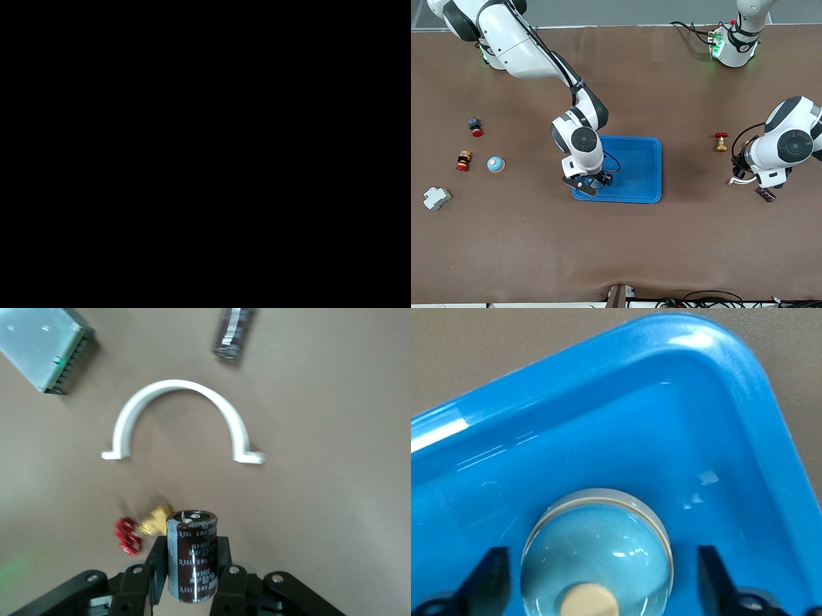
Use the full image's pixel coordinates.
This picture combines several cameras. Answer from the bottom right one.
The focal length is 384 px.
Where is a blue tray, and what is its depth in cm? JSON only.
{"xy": [754, 408], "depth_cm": 13.7}
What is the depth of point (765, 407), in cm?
13.7
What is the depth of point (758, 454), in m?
0.139
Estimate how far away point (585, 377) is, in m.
0.134
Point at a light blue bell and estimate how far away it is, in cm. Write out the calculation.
Position in the image: (606, 526)
Edges: (521, 571), (673, 571)
Apparent span = 673 - 521 = 152 px
Physical span: about 5.9 cm
Distance from the camera = focal length * physical span / apparent span = 384 * 5.9 / 152 = 14.9 cm
